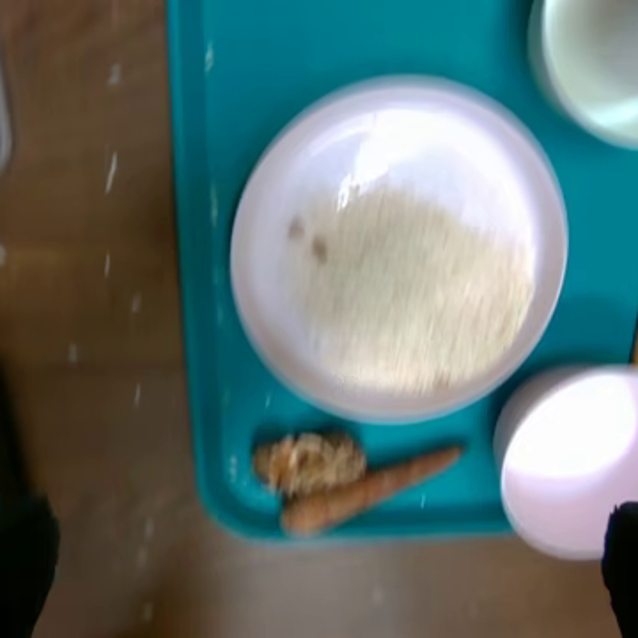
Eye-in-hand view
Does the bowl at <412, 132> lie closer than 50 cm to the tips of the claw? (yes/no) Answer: Yes
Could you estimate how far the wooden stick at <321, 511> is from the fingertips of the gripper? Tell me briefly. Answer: Around 26.6 cm to the wooden stick at <321, 511>.
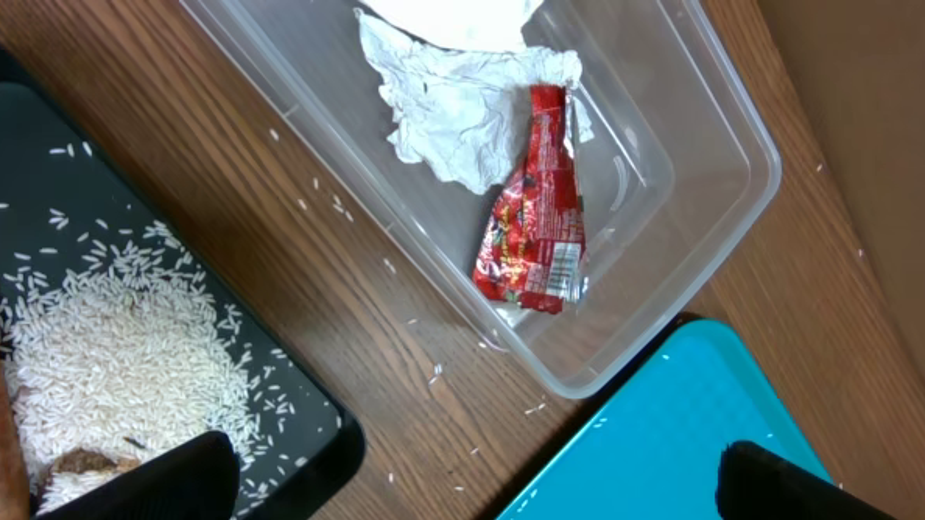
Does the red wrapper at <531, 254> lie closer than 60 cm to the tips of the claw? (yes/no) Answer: Yes
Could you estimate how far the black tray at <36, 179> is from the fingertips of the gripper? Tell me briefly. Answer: Around 27.5 cm to the black tray at <36, 179>.
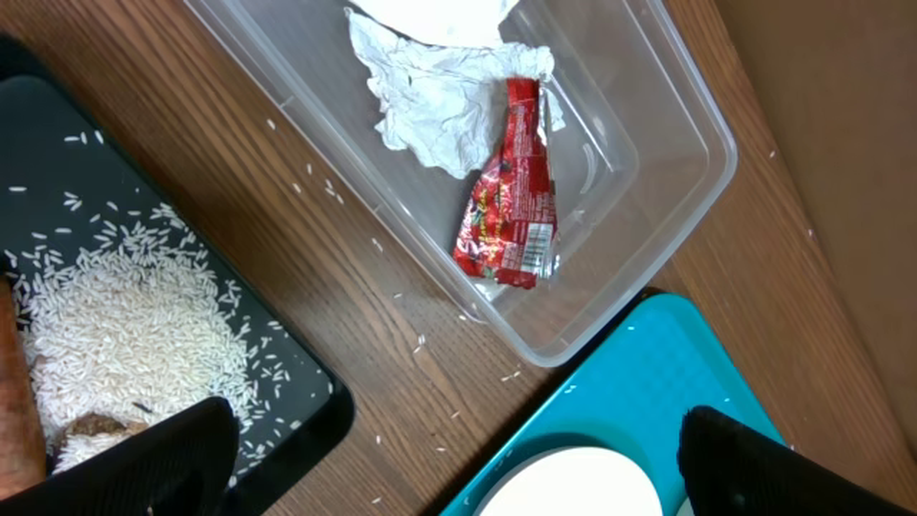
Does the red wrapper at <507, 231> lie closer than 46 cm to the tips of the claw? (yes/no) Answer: Yes
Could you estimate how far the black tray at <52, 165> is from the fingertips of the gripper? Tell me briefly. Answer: Around 27.5 cm to the black tray at <52, 165>.
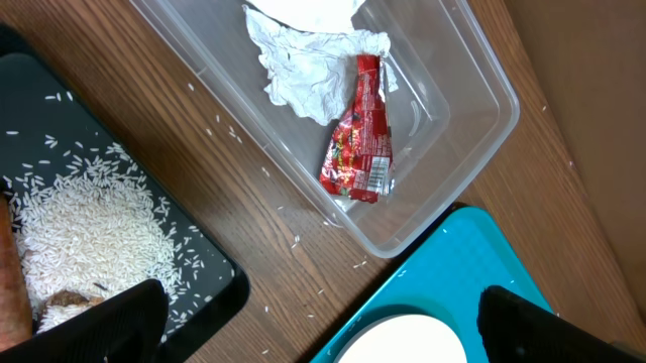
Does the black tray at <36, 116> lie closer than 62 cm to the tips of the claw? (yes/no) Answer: Yes
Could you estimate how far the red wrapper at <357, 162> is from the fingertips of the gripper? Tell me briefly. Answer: Around 22.8 cm to the red wrapper at <357, 162>.
